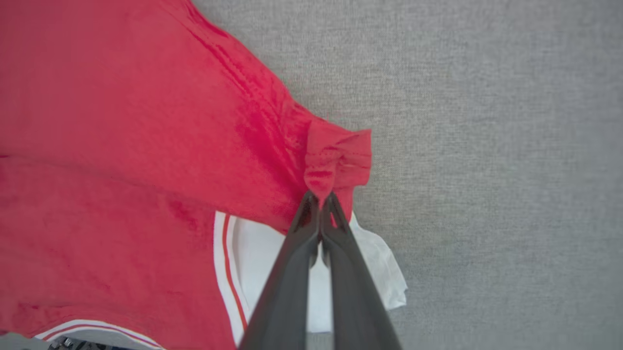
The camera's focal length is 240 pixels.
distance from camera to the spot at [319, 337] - 15.9 cm.
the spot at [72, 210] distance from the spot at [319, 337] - 19.0 cm.
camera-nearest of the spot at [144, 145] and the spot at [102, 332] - The spot at [144, 145].
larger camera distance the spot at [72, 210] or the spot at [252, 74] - The spot at [72, 210].
